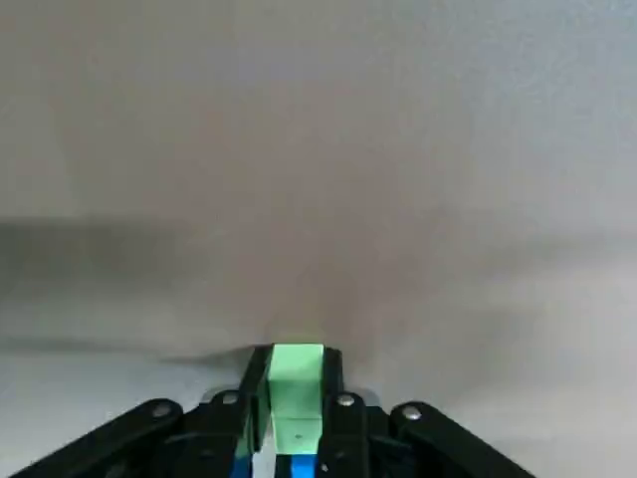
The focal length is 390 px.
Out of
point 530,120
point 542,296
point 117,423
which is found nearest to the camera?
point 117,423

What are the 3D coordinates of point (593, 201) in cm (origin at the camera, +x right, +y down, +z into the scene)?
(9.3, -1.5, 13.0)

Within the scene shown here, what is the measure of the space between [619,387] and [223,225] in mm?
174

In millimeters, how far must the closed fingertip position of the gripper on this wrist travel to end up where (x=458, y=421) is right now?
74

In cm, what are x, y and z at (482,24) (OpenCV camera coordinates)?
(4.7, -6.4, 11.1)

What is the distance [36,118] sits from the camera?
0.395 feet

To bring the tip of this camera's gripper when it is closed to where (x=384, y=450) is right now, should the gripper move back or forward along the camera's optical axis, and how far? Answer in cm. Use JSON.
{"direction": "back", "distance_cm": 5.7}

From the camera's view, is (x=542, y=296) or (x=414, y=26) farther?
(x=542, y=296)

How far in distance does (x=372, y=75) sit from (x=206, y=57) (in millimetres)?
50

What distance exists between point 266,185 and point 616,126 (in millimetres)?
114

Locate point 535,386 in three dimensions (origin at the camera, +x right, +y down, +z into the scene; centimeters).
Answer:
(9.0, 5.9, 16.0)

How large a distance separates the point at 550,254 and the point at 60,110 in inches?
6.74

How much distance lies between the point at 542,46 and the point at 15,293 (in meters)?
0.198

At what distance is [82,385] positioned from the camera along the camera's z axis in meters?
0.160

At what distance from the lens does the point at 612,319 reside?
0.148 m

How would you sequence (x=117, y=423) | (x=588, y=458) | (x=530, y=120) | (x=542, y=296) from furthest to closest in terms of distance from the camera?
(x=588, y=458) → (x=542, y=296) → (x=530, y=120) → (x=117, y=423)

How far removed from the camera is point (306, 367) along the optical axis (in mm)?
141

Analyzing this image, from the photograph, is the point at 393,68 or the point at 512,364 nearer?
the point at 393,68

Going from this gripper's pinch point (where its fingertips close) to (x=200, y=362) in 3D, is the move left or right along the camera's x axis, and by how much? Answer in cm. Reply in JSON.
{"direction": "left", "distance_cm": 4.0}

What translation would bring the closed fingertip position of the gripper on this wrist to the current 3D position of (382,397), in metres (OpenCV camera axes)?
(0.035, 0.014, 0.006)

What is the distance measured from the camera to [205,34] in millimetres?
112

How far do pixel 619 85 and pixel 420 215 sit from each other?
0.071 meters

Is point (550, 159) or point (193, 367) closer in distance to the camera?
point (550, 159)

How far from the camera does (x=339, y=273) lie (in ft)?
0.460

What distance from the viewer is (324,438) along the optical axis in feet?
0.277

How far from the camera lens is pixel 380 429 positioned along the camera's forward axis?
0.103 metres

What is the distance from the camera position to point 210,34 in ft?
0.366
